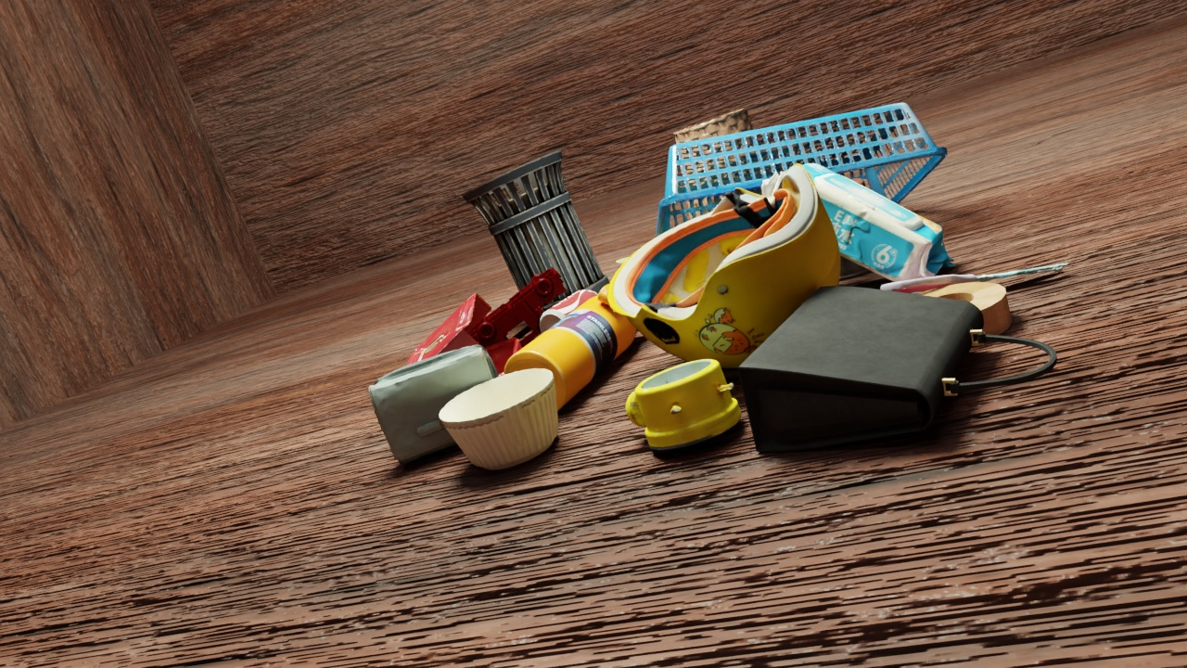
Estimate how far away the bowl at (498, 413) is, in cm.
81.9
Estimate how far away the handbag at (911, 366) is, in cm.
64.6
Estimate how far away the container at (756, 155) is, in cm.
117.0
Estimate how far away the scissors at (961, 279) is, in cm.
82.9
